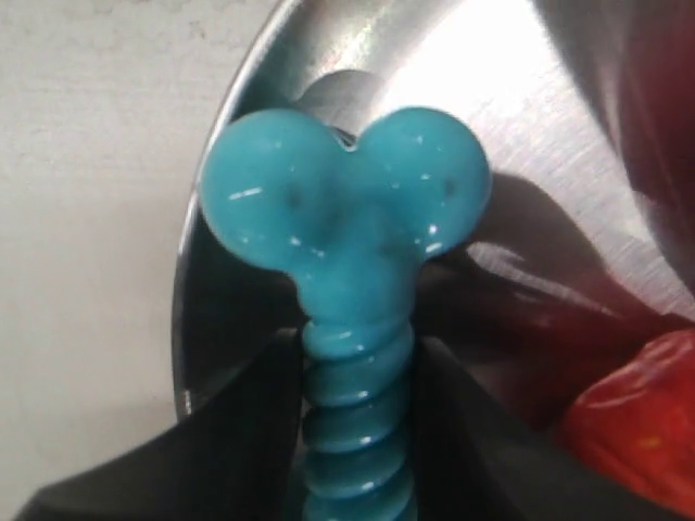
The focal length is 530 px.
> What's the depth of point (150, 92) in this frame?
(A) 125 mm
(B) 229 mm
(A) 125 mm
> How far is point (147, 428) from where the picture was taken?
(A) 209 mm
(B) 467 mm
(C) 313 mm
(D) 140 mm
(D) 140 mm
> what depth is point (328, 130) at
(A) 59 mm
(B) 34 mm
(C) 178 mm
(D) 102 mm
(D) 102 mm
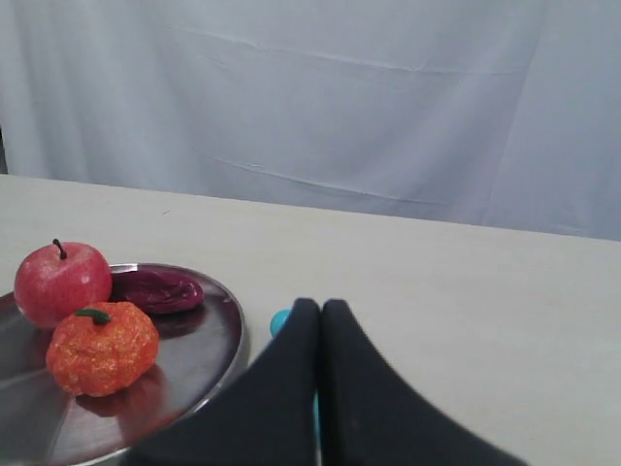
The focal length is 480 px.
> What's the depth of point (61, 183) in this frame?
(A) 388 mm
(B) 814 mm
(B) 814 mm
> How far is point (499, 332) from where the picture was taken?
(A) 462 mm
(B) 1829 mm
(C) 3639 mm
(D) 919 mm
(A) 462 mm
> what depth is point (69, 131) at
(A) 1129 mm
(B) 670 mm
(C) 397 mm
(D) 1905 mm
(A) 1129 mm
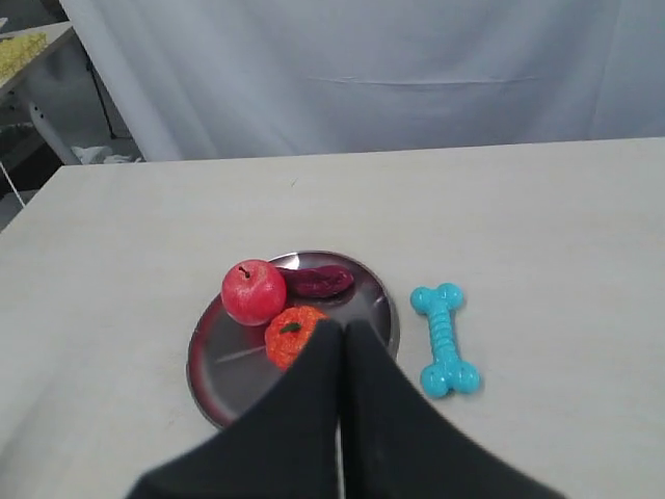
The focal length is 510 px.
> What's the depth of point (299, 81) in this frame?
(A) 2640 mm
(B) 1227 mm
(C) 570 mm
(B) 1227 mm
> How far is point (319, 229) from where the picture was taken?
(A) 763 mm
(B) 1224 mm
(A) 763 mm
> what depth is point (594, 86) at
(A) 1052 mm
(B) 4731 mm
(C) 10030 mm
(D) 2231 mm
(A) 1052 mm
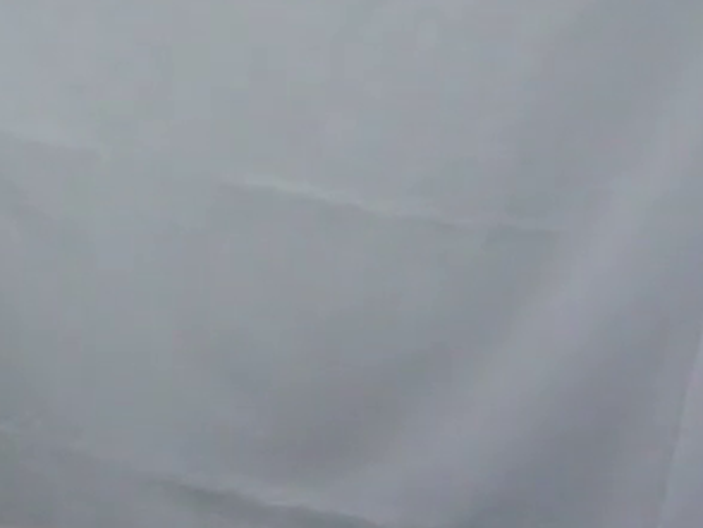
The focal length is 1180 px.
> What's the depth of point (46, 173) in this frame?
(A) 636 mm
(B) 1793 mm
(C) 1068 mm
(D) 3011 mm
(C) 1068 mm
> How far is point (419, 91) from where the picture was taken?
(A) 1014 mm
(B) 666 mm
(A) 1014 mm
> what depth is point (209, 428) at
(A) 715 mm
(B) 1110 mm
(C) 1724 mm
(B) 1110 mm
